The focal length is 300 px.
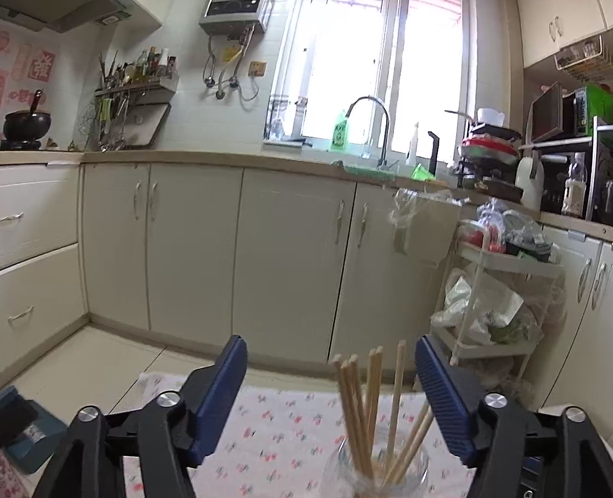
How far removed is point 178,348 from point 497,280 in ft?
4.006

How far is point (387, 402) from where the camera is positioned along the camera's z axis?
0.392 m

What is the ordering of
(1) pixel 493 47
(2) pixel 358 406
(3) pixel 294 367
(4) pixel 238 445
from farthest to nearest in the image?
1. (1) pixel 493 47
2. (3) pixel 294 367
3. (4) pixel 238 445
4. (2) pixel 358 406

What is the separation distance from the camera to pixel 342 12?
1.404 metres

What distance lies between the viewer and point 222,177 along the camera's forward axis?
967mm

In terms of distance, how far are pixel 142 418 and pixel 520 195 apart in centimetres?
125.3

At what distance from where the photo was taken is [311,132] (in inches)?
60.67

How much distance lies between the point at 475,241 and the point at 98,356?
56.23 inches

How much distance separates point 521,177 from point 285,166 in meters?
0.999

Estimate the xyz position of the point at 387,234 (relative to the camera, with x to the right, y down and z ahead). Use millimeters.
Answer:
(263, -47, 950)

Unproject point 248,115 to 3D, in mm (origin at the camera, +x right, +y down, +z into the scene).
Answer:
(-312, -696, 1436)

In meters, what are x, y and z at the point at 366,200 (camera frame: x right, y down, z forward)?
(0.192, -0.157, 0.943)

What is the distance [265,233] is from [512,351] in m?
0.910

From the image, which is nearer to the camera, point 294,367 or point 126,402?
point 126,402

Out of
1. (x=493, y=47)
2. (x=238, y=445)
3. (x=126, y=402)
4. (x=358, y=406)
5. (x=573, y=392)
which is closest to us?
(x=358, y=406)

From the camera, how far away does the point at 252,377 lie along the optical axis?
1.053 metres

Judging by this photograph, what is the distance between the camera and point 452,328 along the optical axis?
84.9 cm

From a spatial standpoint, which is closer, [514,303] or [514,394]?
[514,303]

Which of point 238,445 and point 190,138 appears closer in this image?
point 238,445

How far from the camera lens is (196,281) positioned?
1051 mm

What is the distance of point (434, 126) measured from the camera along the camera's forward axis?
147.8cm

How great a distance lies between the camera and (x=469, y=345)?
0.755 meters

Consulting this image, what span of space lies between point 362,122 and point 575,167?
1.085 meters
